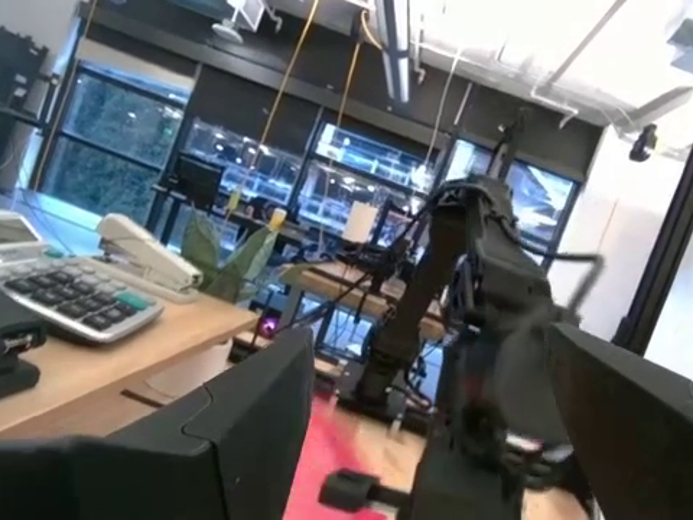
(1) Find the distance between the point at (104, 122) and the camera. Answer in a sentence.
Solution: It's roughly 383.8 cm from the lens.
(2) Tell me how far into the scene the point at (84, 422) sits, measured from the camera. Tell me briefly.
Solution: Looks like 49.1 cm.
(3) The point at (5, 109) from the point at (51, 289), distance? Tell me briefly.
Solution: About 332.3 cm, straight-line.
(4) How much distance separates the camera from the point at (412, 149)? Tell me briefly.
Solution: 401.9 cm from the camera.
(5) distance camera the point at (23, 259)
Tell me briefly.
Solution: Approximately 36.5 cm.
